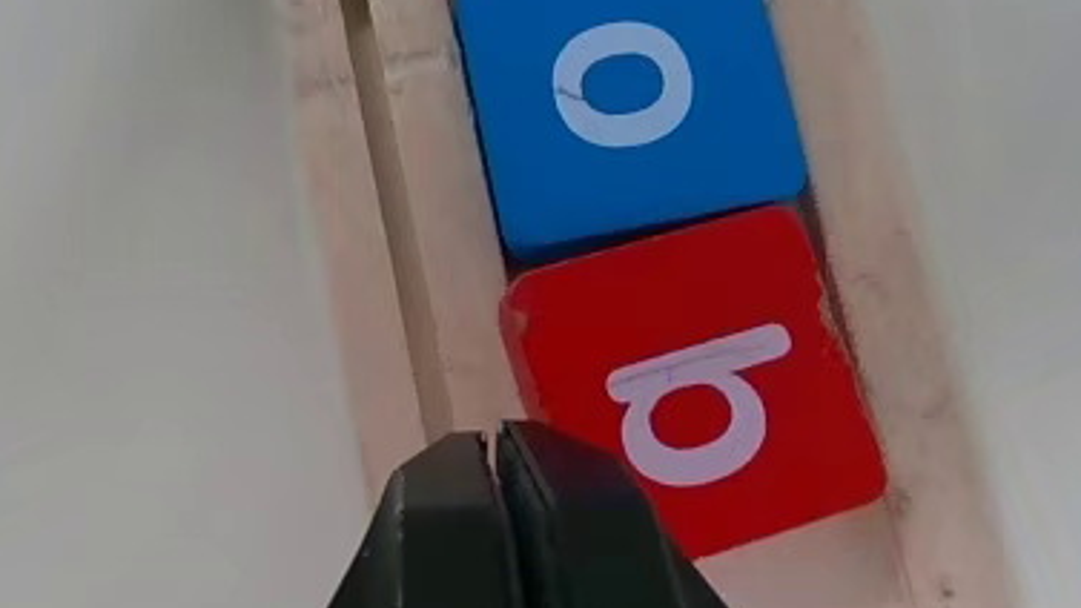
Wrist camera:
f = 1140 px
**In OpenGL-style texture coordinates with v = 0 at the bottom of the image, which has the smaller v, the blue block at [620, 55] or the red block at [686, 351]?**
The red block.

**With the gripper at the image centre, which of its sides is more likely to bump the pale wooden tray at [875, 603], left or right?**
Right.

**Suppose the robot wants the pale wooden tray at [875, 603] dead centre in its view. Should it rotate the camera left or right?**
Right.

